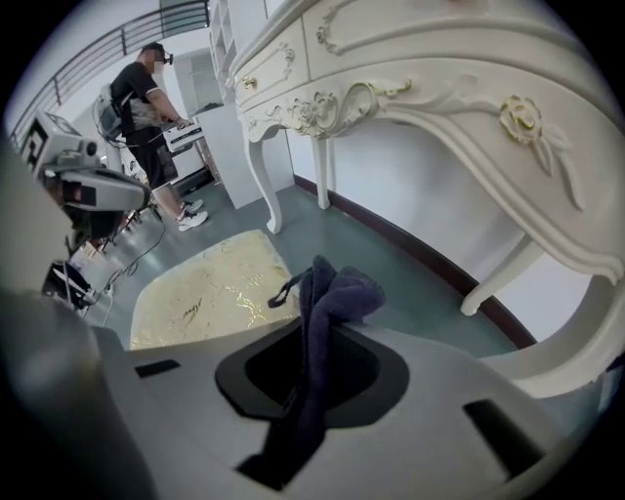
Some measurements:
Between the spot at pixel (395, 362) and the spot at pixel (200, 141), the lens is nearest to the spot at pixel (395, 362).
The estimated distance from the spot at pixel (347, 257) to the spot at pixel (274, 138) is 105.3 cm.
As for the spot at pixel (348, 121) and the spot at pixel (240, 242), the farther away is the spot at pixel (240, 242).
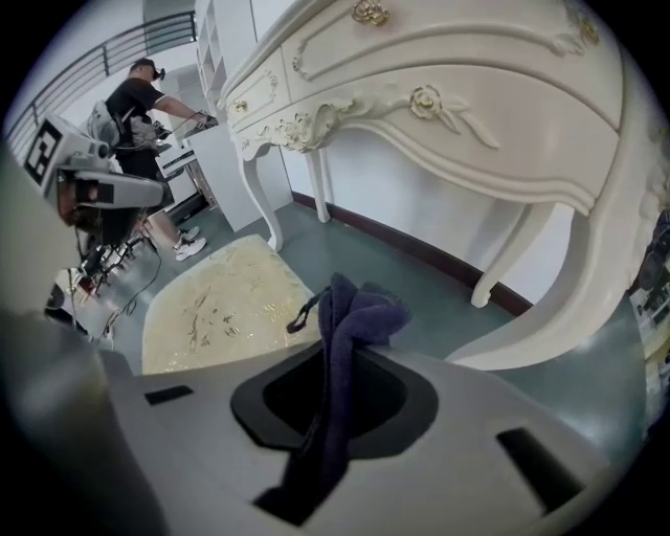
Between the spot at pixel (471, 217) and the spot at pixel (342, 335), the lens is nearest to the spot at pixel (342, 335).
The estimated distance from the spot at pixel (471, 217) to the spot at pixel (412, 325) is 44.7 cm.
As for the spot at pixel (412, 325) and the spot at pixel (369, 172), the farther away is the spot at pixel (369, 172).
